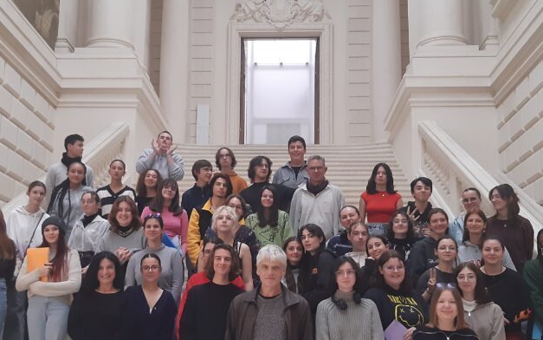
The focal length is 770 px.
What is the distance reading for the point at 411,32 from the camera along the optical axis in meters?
14.6

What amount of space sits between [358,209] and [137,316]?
254 centimetres

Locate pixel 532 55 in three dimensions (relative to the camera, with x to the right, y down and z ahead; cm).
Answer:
(347, -152, 1052)

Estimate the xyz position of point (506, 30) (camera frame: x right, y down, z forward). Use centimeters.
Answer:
(367, -217, 1236)

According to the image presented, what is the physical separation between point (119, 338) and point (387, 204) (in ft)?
10.8

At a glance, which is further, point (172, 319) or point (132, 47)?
point (132, 47)

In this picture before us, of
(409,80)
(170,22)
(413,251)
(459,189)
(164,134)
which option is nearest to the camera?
(413,251)

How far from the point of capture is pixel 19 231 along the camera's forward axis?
6667 millimetres

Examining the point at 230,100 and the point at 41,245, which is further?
the point at 230,100

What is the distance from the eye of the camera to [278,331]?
446 cm

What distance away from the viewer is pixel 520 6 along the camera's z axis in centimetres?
1154

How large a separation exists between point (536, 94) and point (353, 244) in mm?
5429

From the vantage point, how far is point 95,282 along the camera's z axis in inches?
202

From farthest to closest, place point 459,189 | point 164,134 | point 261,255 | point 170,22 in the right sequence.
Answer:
point 170,22, point 459,189, point 164,134, point 261,255

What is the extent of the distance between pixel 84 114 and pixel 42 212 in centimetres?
607

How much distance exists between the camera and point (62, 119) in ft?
41.5

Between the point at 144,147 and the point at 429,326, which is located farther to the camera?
the point at 144,147

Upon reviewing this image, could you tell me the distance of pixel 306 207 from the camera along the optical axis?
7250 mm

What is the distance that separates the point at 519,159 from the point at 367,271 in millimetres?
6458

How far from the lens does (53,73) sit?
1235 cm

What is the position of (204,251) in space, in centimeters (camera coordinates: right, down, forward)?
(-44, 54, 508)

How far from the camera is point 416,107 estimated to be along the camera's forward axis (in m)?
12.7

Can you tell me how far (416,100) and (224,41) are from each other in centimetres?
706
